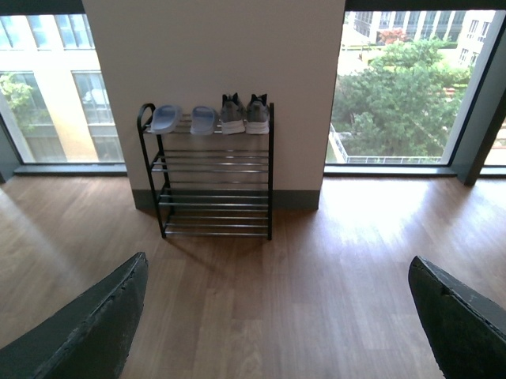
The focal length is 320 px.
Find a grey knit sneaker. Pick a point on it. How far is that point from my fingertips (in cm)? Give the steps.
Where the fingertips would meet: at (278, 263), depth ≈ 10.0 cm
Grey knit sneaker: at (232, 114), depth ≈ 117.2 cm
Ahead = object depth - fingertip depth = 117.2 - 10.0 = 107.2 cm
Right of the fingertips ≈ -8.4 cm
Down from the fingertips ≈ -31.5 cm
Straight-line distance = √(ahead² + right² + down²) = √(107.2² + (-8.4)² + (-31.5)²) = 112.0 cm
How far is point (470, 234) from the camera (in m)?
1.307
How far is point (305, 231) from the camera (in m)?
1.345
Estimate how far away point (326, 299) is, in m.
1.051
